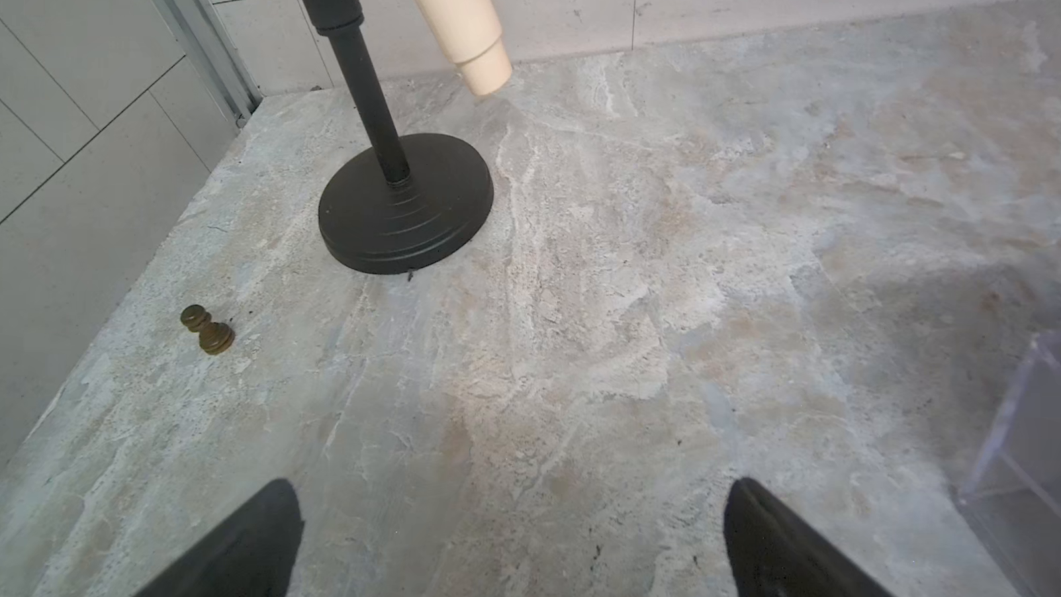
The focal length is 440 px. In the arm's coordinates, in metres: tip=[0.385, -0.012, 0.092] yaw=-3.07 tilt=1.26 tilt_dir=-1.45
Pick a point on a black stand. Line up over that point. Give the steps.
Black stand: at (406, 209)
Going straight down, the gripper lands at: (545, 578)
Gap right in the picture: about -0.075 m
Gap up in the picture: about 0.172 m
Picture right, in the arm's axes = (cos(yaw), sin(yaw)) = (cos(-3.07), sin(-3.07)) = (-0.997, -0.072)
Picture up, in the arm's axes = (-sin(yaw), cos(yaw)) = (0.072, -0.997)
Move = gap right * picture right + gap up * picture up = -0.075 * (-0.997, -0.072) + 0.172 * (0.072, -0.997) = (0.087, -0.166) m
New position = tip + move = (0.385, -0.012) + (0.087, -0.166) = (0.472, -0.178) m
Length of the move = sqrt(0.087^2 + (-0.166)^2) = 0.187 m
Lined up before moving (within 0.02 m)? 0.187 >= 0.02, so no
